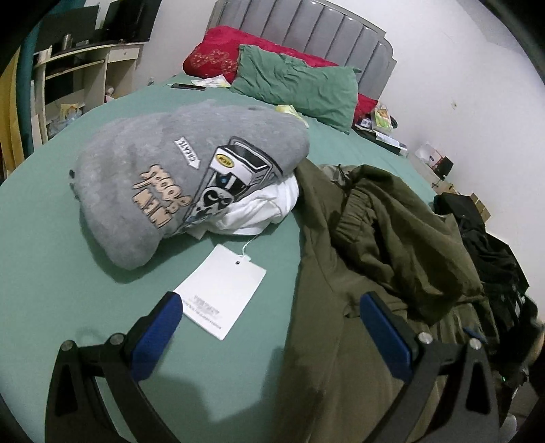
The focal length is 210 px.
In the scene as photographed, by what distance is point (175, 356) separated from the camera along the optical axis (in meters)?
0.14

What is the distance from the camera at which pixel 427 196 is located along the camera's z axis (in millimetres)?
765

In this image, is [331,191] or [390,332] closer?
[390,332]

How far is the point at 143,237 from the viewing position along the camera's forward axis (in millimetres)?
150

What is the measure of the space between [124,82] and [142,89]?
955mm

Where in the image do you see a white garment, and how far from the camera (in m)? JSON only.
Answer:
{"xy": [262, 208], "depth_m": 0.241}

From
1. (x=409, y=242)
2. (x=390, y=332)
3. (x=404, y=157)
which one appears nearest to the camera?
(x=390, y=332)

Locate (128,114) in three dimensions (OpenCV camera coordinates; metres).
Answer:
(-0.393, -0.329, 0.409)

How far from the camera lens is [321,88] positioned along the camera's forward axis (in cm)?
81.7

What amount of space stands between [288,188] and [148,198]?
0.633ft

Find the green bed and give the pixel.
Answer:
(68, 266)

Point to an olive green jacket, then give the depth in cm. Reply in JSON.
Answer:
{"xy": [375, 259], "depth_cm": 25.5}

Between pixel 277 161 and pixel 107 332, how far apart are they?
0.837 ft

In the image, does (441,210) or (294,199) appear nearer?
(294,199)

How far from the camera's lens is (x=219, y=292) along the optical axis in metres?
0.20

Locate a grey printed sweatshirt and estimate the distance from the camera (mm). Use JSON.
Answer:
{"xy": [177, 177], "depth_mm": 161}

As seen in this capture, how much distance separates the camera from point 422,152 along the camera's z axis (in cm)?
182.6

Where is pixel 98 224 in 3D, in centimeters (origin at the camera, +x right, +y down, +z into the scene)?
(-14.1, -0.8, 12.9)

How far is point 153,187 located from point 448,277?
34.4cm

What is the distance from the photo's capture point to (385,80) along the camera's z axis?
1.27m

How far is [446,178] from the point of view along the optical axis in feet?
5.79
